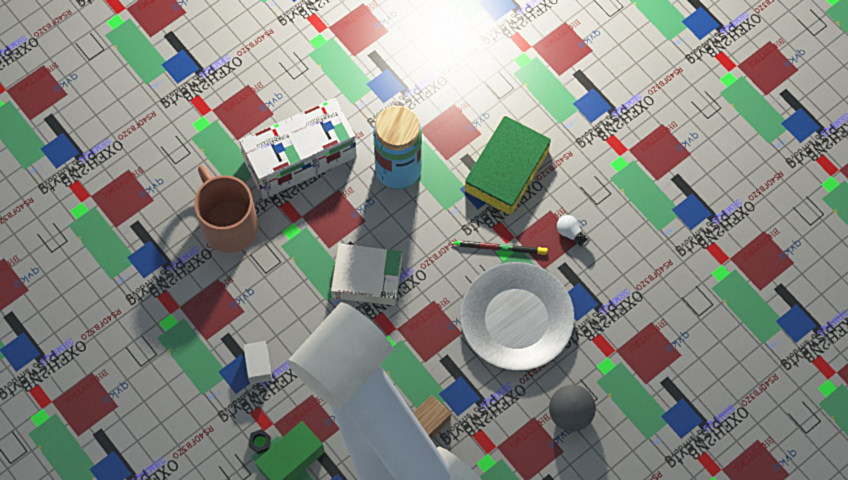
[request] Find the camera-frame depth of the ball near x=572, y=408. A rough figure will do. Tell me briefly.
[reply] Around 2.0 m.
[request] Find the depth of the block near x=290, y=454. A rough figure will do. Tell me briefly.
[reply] Around 2.0 m.
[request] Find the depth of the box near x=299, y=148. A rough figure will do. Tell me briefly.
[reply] Around 2.1 m.
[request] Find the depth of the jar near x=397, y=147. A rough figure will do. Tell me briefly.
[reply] Around 2.0 m.
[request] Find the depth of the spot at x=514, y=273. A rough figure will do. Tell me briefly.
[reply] Around 2.1 m.
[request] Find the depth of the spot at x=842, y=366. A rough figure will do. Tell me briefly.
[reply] Around 2.1 m.
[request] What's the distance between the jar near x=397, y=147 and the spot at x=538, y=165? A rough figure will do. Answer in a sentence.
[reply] My estimate is 0.2 m.
